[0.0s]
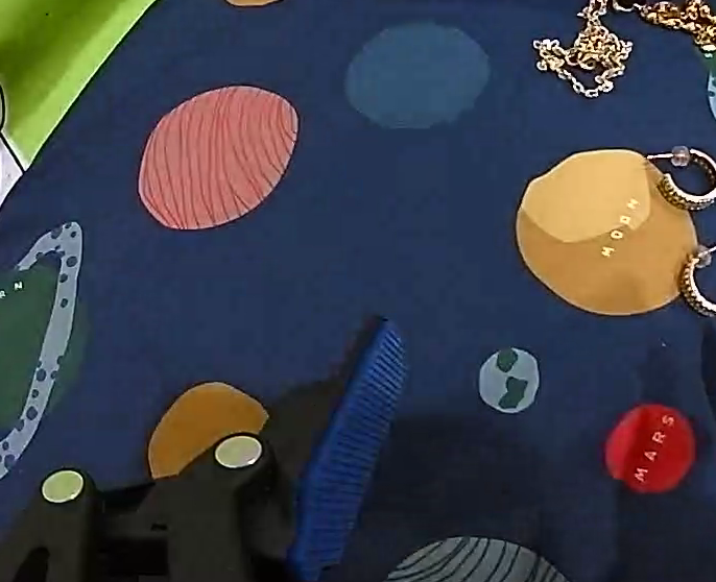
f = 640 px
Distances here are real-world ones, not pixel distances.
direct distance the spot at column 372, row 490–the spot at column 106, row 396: 6.9 cm.
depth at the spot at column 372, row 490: 13.4 cm.
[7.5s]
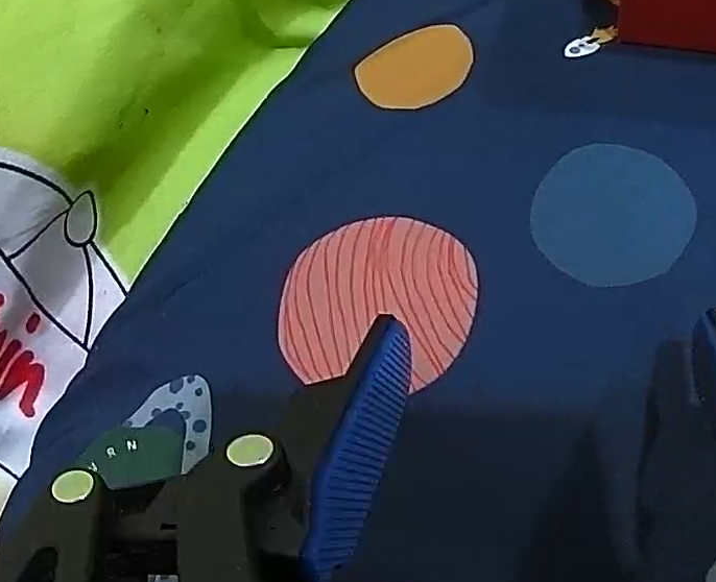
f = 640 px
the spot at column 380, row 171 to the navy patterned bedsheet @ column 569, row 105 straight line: 5.5 cm.
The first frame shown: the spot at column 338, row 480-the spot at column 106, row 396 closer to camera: The spot at column 338, row 480.
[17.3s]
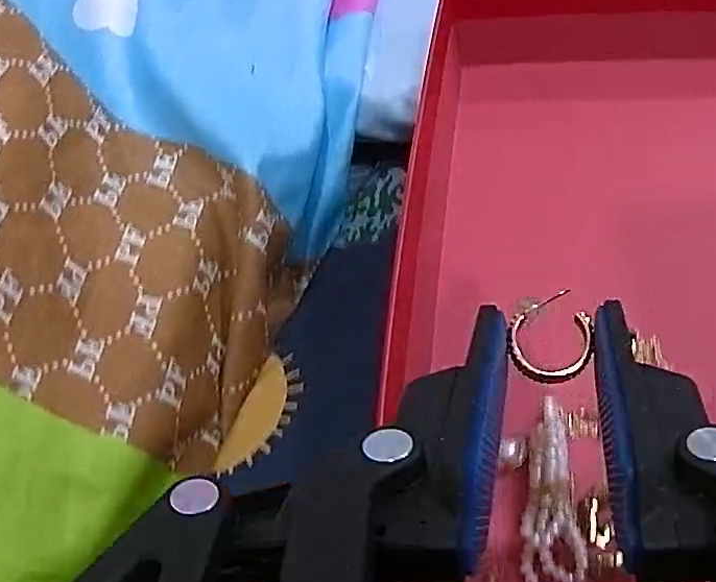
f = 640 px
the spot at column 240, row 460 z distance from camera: 25.1 cm.
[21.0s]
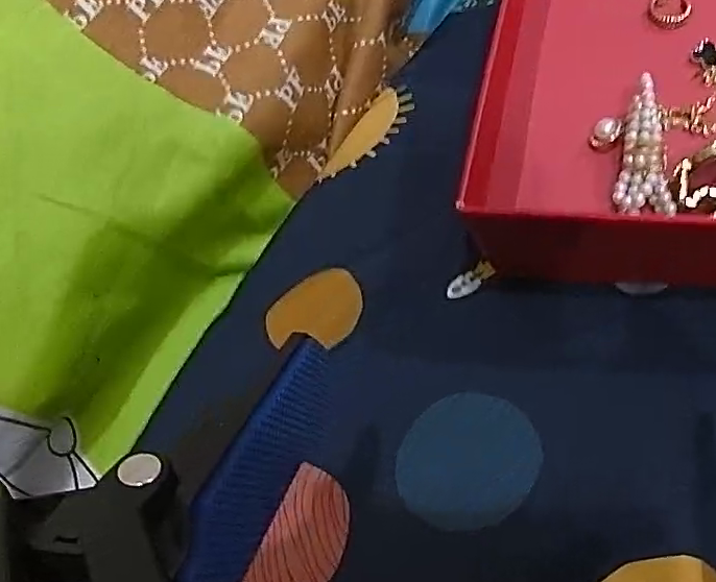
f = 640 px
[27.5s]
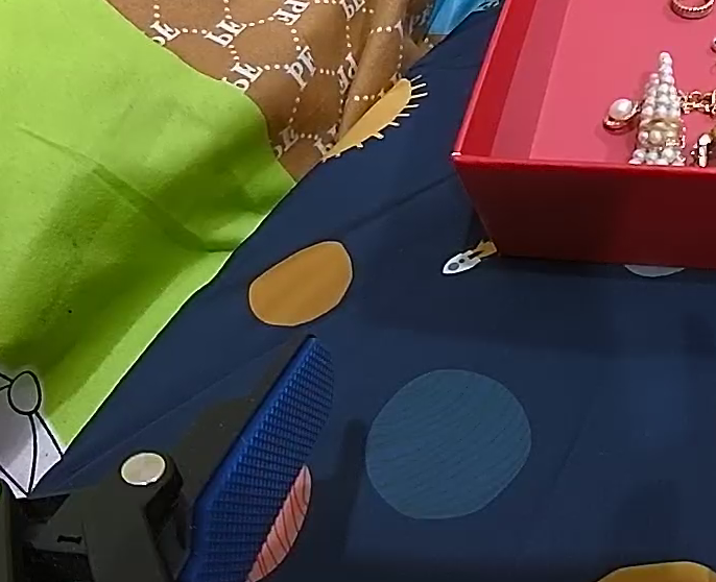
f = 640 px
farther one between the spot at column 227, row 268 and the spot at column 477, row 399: The spot at column 227, row 268.
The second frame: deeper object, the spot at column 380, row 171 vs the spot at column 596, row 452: The spot at column 380, row 171.
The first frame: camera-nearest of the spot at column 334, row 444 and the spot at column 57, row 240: The spot at column 334, row 444.
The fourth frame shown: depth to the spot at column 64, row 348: 19.9 cm.
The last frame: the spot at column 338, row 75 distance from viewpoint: 26.7 cm.
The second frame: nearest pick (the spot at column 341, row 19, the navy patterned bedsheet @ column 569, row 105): The navy patterned bedsheet @ column 569, row 105.
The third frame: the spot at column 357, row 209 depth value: 31.5 cm.
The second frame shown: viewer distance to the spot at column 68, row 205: 16.1 cm.
